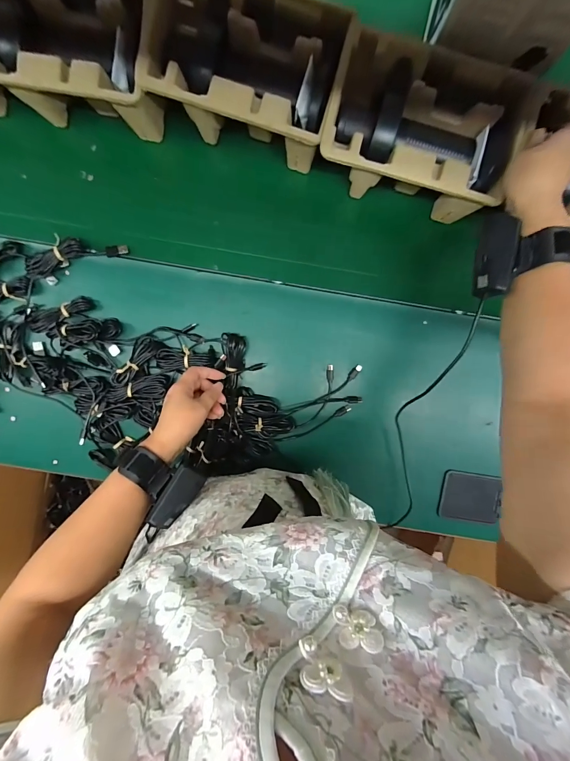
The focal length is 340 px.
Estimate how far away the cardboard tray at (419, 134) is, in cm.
43.0
